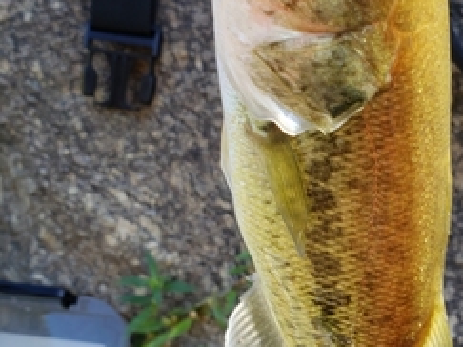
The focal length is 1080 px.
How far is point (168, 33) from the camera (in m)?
0.43
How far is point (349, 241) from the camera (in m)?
0.28
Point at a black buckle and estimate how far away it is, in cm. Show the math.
Position in the image: (122, 67)
Edge pixels: (109, 31), (136, 109)
Apparent size = sqrt((136 - 109)^2 + (109 - 31)^2) = 83 px
True size: about 3.3 cm
Depth = focal length * true size / apparent size = 1080 * 3.3 / 83 = 42.9 cm
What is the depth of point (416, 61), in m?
0.26
